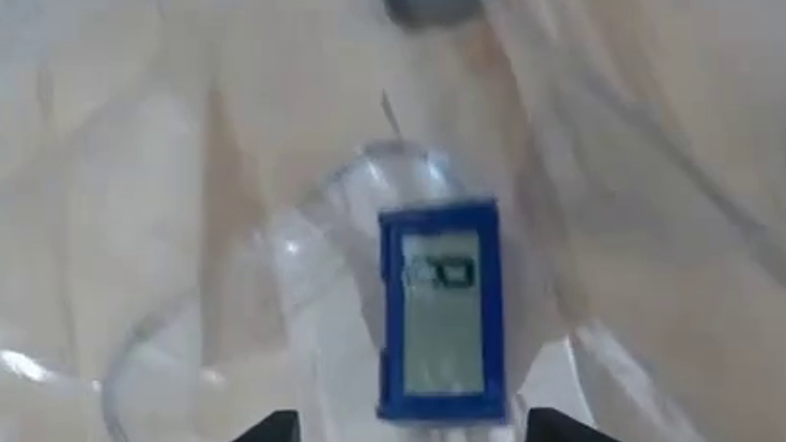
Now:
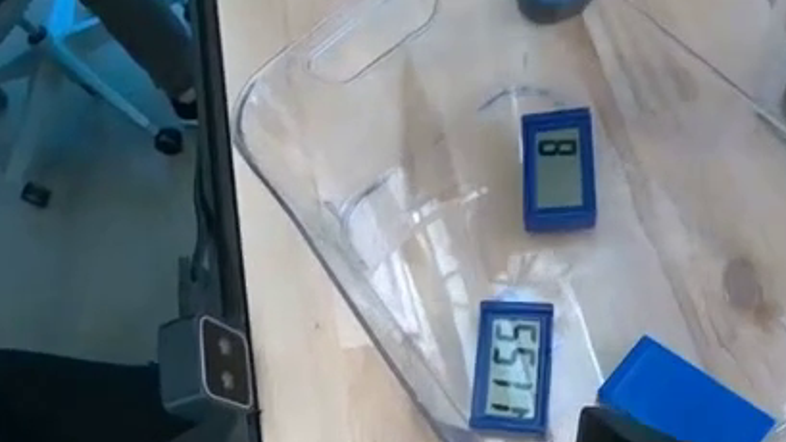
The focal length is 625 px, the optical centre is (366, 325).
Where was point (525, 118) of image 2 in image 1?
[386, 217]
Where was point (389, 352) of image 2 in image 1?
out of view
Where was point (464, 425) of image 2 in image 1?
out of view
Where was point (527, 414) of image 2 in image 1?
out of view
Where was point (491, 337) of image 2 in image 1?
out of view
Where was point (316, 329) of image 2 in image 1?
out of view
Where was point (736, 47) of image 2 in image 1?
[755, 71]
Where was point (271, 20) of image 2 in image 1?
[23, 26]
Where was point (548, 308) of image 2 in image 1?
out of view
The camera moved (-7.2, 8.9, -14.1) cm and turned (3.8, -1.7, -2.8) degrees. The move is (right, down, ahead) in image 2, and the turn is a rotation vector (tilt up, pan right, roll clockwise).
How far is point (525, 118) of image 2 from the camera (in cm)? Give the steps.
In image 1: (386, 217)
Lens distortion: small
With the camera's turn undone = (386, 217) rotated by (-3.8, 1.7, 2.8) degrees = (409, 261)
Parallax in y = 261 − 118 = 143 px
Pixels from centre = 261 − 325 = -64 px
Depth = (focal length × move down − pixels from centre × move ahead) ÷ parallax = (625 × 8.9 − (-64) × (-14.1)) ÷ 143 = (5562.5 − 902.4) ÷ 143 = 4660.1 ÷ 143 = 32.6 cm
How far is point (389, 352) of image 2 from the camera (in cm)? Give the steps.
In image 1: out of view, so can't triangulate
Estimated depth ≈ 32.7 cm
